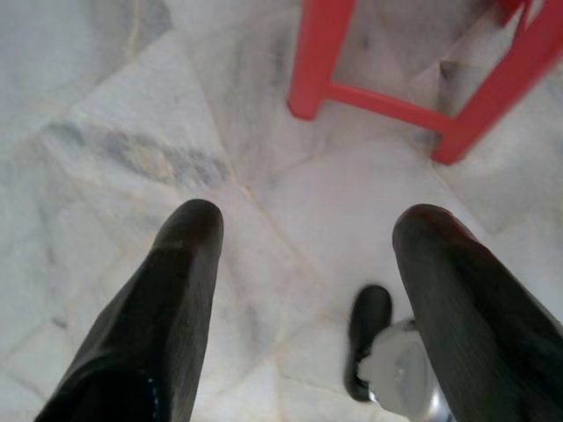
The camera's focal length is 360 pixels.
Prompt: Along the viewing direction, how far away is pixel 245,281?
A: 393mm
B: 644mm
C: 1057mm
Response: B

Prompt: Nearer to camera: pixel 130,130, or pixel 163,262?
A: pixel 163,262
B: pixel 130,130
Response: A

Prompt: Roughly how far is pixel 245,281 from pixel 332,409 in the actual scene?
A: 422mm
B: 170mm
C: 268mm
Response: C

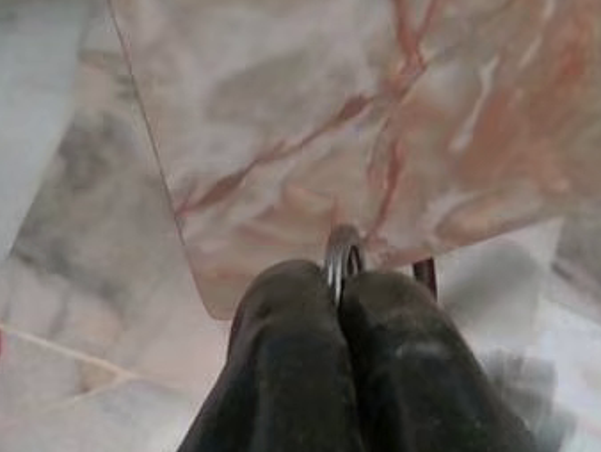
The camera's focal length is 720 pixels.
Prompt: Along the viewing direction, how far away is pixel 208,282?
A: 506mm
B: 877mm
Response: A

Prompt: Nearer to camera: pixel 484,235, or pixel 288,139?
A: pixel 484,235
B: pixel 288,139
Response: B

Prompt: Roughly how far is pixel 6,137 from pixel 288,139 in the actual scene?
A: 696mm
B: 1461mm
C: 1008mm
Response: A

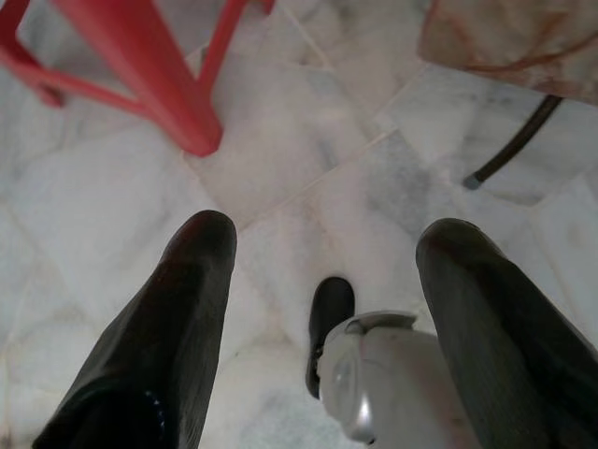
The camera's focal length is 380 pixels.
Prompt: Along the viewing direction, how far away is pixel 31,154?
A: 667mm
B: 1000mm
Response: A

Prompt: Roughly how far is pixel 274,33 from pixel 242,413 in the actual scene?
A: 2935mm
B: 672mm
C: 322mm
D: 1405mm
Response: B

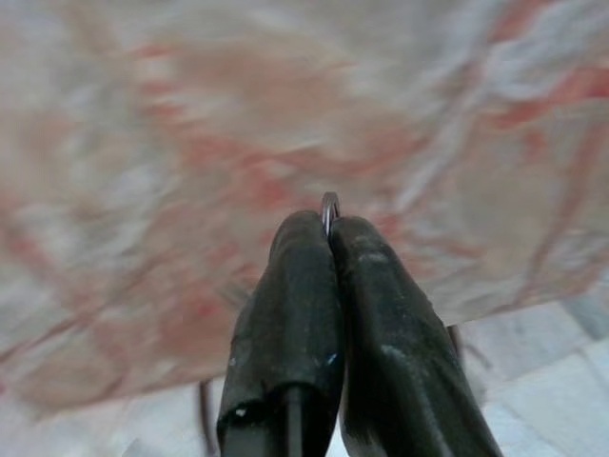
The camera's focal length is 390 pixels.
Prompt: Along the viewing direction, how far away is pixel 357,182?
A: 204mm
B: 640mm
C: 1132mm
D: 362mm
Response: D

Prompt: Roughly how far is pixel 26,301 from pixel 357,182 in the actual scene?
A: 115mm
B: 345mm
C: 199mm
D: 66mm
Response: B

